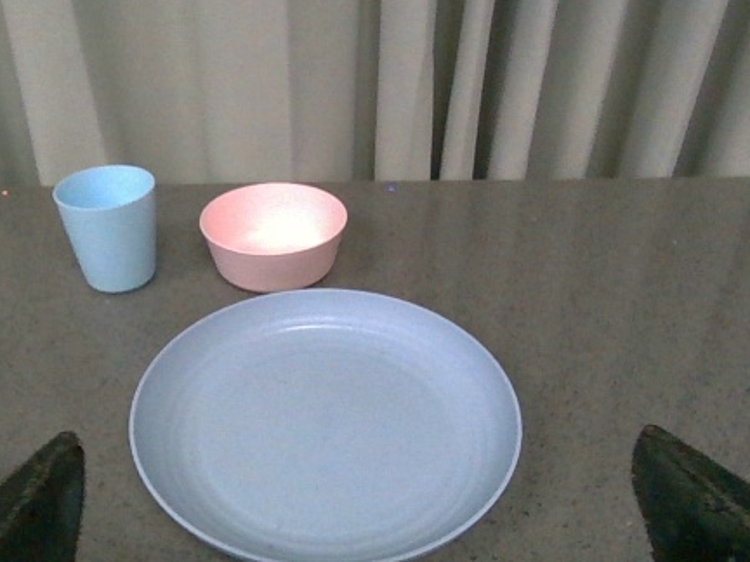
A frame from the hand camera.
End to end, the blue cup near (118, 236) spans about 0.103 m.
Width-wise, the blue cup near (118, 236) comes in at 0.066 m.
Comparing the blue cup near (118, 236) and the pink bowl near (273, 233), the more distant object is the pink bowl.
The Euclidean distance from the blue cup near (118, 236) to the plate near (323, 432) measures 0.223 m.
